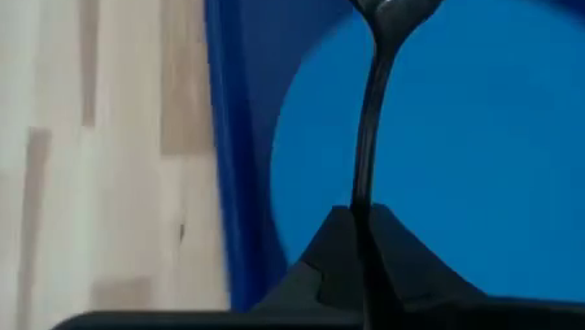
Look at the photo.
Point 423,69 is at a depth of 0.27 m.
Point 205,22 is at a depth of 0.26 m.
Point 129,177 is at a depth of 0.26 m.
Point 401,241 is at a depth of 0.08 m.
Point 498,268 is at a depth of 0.23 m.
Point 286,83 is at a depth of 0.27 m.
